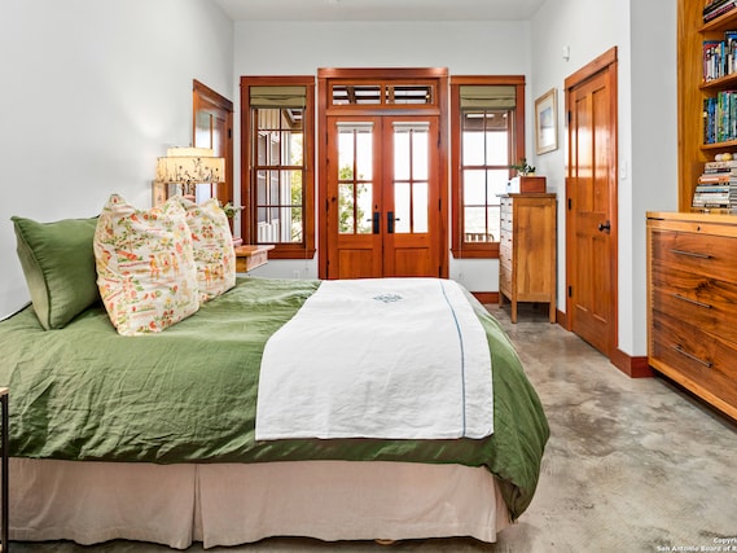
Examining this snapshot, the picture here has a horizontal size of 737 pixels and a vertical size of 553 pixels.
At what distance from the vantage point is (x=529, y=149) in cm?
642

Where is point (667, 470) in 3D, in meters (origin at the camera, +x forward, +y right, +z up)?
(2.46, 1.21, -0.79)

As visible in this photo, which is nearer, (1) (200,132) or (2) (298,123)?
(1) (200,132)

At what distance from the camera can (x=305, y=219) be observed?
6473 mm

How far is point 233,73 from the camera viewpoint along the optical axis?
6294 mm

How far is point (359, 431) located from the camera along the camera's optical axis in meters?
1.72

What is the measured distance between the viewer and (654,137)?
374 centimetres

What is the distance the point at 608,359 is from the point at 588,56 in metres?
2.26

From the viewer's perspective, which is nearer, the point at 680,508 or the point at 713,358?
the point at 680,508

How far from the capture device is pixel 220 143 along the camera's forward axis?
586cm

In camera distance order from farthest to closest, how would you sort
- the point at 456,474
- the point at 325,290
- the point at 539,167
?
the point at 539,167
the point at 325,290
the point at 456,474

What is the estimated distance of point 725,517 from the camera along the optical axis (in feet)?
6.87

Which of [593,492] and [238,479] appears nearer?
[238,479]

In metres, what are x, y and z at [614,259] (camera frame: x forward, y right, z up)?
(4.08, 1.65, 0.11)

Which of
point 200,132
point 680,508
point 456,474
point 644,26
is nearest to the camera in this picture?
point 456,474

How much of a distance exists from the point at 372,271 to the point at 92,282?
4.52 m

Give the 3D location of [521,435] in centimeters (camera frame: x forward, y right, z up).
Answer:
(175, 44, -46)

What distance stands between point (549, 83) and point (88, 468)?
5.21 metres

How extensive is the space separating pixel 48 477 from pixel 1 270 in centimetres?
104

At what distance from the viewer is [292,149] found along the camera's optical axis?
21.2 ft

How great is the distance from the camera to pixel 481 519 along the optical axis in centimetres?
183

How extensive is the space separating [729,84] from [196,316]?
3238mm

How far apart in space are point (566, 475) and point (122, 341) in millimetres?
1759
